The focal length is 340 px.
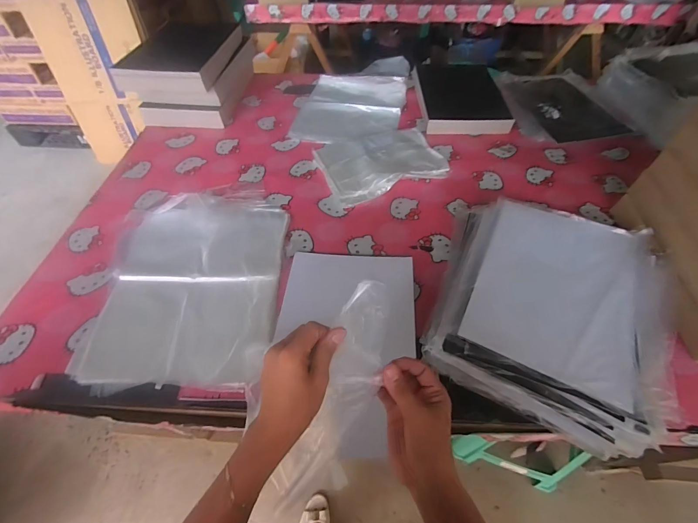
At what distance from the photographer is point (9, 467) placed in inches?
52.48

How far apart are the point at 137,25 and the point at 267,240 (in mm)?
2222

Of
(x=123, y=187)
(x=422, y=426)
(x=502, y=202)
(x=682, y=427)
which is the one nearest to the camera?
(x=422, y=426)

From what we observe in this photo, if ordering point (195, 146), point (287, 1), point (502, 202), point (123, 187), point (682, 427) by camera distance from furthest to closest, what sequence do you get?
point (287, 1) → point (195, 146) → point (123, 187) → point (502, 202) → point (682, 427)

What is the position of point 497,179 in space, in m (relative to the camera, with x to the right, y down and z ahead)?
(0.405, -0.224, 0.938)

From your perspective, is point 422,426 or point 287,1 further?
point 287,1

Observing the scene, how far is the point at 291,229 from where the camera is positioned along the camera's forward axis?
2.676 feet

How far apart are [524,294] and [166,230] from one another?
77.9 centimetres

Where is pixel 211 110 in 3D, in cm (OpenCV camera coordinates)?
(-44.0, -48.5, 110.3)

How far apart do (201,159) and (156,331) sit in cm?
57.9

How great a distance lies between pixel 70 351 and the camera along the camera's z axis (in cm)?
62.8

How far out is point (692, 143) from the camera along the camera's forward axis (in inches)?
25.22

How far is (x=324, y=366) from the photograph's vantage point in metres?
0.372

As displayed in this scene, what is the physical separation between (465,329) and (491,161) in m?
0.625

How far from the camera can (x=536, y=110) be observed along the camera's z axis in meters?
1.120

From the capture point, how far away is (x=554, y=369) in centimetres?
53.7

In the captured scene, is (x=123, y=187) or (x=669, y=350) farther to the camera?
(x=123, y=187)

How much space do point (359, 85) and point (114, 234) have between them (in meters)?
0.945

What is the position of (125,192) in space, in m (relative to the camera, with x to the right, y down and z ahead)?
(-0.594, -0.185, 0.915)

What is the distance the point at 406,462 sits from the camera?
35.0 centimetres

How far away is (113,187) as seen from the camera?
3.060ft

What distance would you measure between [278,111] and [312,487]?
4.414 feet

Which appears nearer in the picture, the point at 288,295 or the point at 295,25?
the point at 288,295
